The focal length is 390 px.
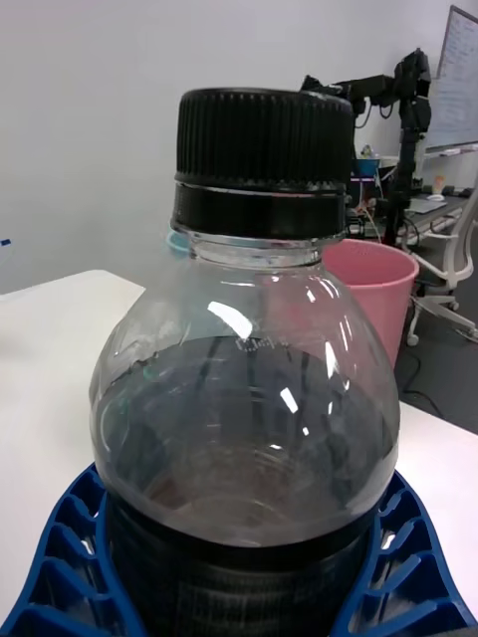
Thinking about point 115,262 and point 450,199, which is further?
point 450,199

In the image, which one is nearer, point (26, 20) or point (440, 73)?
point (26, 20)

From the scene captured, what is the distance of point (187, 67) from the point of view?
1.65 m

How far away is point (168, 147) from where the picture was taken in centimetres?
170.4

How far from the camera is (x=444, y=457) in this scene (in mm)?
456

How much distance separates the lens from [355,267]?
0.50 m

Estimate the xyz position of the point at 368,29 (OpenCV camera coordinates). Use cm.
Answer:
(85.1, -185.9, 245.1)

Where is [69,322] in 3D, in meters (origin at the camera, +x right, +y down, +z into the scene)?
(-0.334, 0.003, 0.787)

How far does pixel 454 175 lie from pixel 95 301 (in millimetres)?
3980

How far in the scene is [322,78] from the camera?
7.464ft

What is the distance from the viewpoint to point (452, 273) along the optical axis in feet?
7.01

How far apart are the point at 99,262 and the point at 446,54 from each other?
9.422 feet

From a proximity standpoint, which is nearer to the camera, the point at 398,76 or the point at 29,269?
the point at 398,76

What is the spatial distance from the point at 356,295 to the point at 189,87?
1.69 metres

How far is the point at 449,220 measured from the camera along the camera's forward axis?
100.17 inches

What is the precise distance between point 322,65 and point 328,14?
0.24 metres

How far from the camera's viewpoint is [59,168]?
141.4cm
